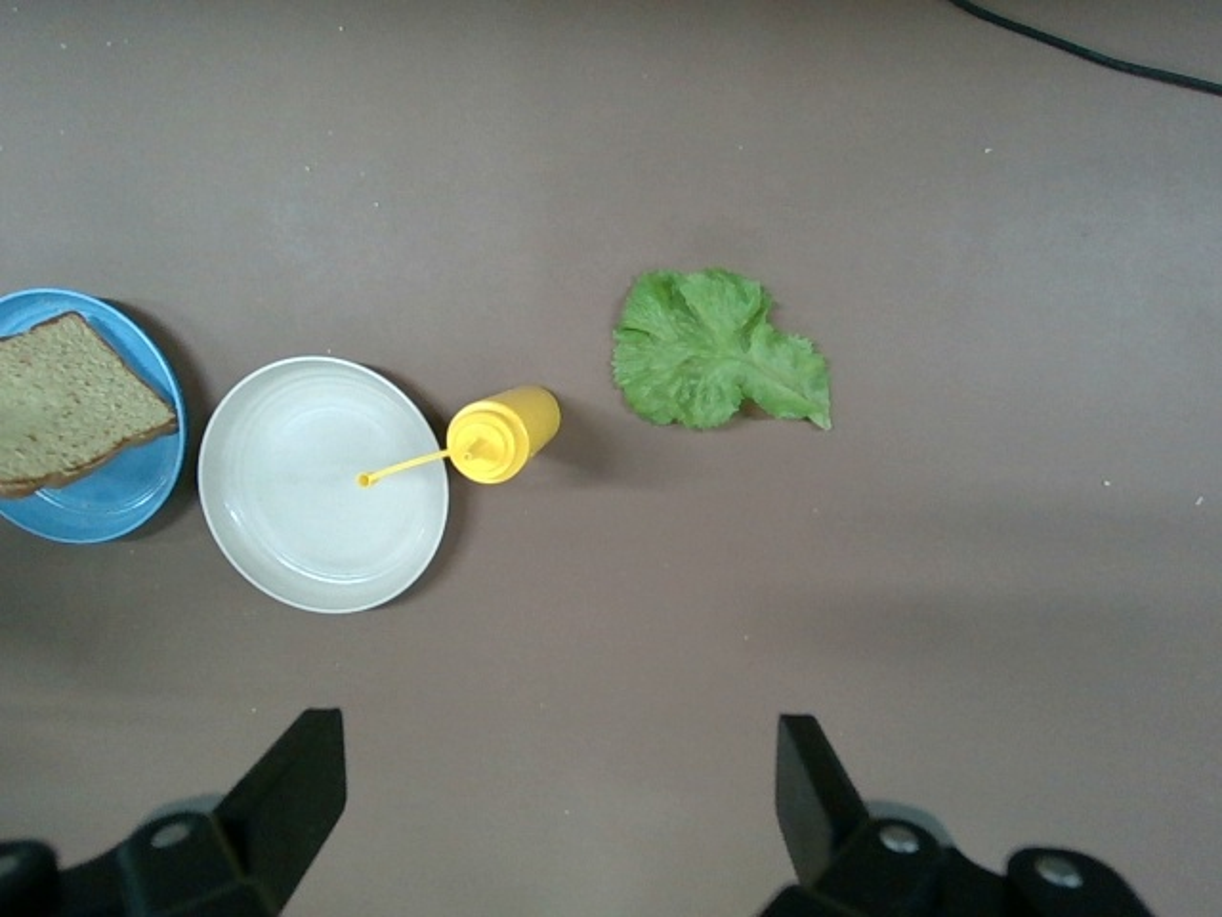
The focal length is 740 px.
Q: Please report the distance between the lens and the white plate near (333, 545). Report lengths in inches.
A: 22.9 inches.
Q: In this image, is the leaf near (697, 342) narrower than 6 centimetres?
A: No.
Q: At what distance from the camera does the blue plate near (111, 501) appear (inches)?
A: Its depth is about 23.3 inches.
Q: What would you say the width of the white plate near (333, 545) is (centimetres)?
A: Somewhere near 19.3 centimetres.
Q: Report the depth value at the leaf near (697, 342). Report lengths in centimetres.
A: Somewhere near 52.5 centimetres.
